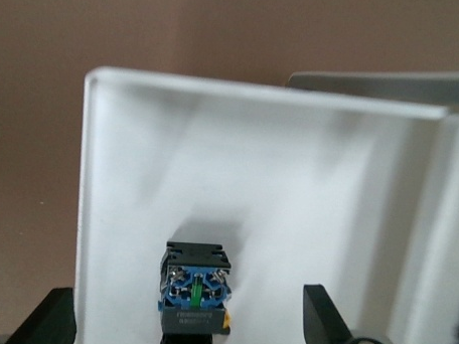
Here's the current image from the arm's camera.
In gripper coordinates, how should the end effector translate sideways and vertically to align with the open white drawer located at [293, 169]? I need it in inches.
2.3 in to the right, 1.6 in up

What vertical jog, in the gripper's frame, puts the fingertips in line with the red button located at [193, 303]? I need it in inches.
1.0 in down

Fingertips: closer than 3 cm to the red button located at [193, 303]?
no

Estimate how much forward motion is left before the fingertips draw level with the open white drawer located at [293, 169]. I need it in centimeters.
6.9 cm

